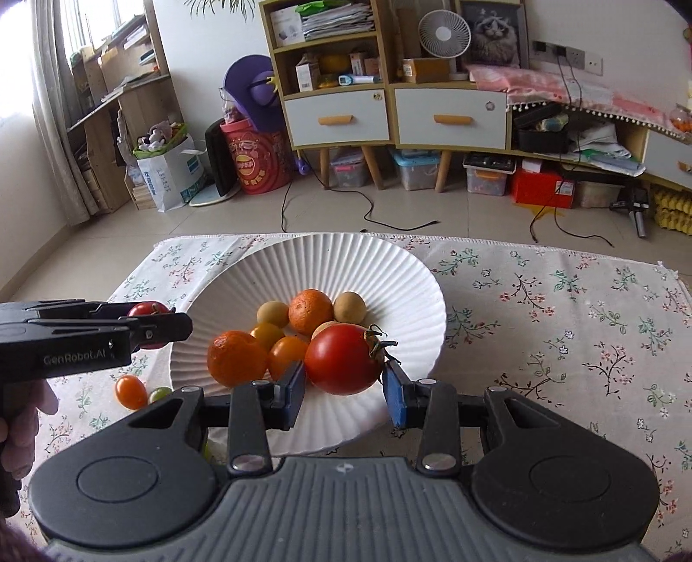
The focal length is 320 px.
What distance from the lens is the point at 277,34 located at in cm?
82.9

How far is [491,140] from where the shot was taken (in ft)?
2.882

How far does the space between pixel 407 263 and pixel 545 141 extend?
0.924 metres

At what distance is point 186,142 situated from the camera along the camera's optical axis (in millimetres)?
1307

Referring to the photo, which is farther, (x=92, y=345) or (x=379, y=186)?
(x=379, y=186)

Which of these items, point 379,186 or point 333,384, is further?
point 379,186

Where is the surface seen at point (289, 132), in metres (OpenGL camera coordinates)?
(-0.197, 0.591, -1.065)

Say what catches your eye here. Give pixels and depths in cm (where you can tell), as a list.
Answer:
- floral tablecloth (562,302): 24.8 cm
- orange tomato (130,391): 22.6 cm
- green tomato (159,392)

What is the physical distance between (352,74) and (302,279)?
1.032 meters

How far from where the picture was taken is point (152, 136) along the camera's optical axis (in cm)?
119.5

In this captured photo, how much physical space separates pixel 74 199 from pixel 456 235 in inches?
88.05

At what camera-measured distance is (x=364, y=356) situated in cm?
13.3

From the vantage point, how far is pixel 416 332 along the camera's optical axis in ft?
0.695

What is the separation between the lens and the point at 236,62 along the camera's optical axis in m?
0.962

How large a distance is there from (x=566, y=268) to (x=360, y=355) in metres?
0.270

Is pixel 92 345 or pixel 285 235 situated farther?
pixel 285 235

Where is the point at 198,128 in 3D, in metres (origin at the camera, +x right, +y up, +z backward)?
(-0.778, 0.888, -1.436)

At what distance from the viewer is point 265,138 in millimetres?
1190
